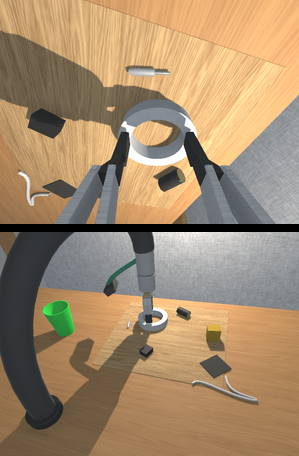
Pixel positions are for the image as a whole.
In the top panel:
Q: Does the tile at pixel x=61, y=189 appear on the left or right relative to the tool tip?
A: From what I can see, left.
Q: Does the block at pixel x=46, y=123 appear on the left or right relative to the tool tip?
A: From what I can see, left.
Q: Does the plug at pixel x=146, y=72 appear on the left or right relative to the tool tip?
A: From what I can see, left.
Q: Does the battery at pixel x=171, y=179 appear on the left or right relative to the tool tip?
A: From what I can see, right.
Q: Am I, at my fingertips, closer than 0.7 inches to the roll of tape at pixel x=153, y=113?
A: no
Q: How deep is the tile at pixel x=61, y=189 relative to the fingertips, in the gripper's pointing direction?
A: Around 0.029 metres forward.
